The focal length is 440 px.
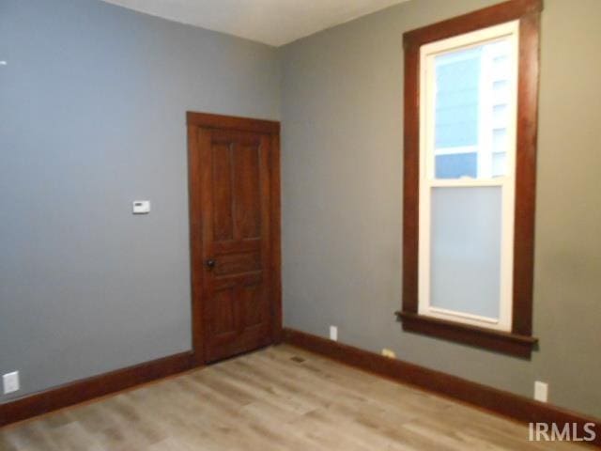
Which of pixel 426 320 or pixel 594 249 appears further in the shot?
pixel 426 320

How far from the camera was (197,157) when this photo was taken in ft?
12.0

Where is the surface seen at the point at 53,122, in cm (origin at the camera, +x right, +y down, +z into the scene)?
(-163, -68, 294)

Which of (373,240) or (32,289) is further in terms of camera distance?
(373,240)

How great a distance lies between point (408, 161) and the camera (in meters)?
3.27

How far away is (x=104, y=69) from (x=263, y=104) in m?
1.43

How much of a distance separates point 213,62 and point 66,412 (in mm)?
2868

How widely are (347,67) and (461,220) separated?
1.57 meters

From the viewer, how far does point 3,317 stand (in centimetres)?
278

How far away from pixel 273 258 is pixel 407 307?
1.44m

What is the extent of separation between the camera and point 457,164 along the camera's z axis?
306 cm

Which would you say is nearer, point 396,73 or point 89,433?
point 89,433

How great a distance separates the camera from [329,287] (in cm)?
392

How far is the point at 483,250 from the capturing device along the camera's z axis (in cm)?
296

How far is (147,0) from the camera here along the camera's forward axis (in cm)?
312

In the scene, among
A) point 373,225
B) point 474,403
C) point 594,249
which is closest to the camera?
point 594,249

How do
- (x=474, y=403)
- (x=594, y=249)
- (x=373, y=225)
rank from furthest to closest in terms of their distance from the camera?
(x=373, y=225), (x=474, y=403), (x=594, y=249)

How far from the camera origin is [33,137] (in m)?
2.86

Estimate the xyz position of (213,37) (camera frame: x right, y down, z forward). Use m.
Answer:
(-0.73, -1.59, 3.75)

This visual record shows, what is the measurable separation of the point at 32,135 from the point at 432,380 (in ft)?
10.4

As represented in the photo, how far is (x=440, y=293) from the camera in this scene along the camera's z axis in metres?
3.21

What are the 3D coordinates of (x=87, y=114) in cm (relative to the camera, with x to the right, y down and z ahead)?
(-148, -77, 309)

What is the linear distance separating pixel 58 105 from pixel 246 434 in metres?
2.44
